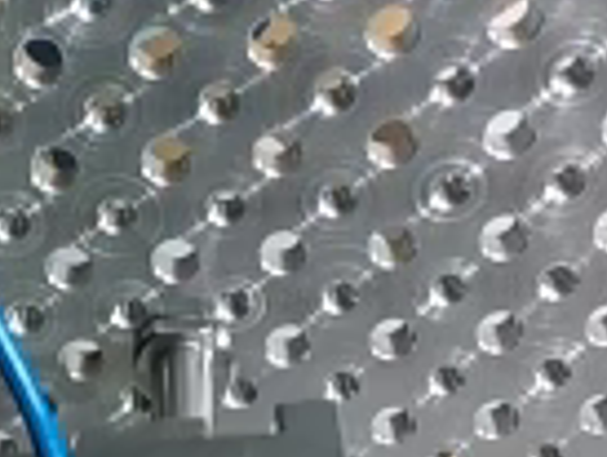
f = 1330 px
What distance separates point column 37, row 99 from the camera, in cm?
23 centimetres.
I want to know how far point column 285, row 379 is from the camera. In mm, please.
261 millimetres.
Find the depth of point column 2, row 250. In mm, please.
243 millimetres.
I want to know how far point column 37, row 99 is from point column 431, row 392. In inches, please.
4 inches.
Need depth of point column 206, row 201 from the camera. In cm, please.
24 centimetres.
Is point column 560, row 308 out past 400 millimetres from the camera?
No.
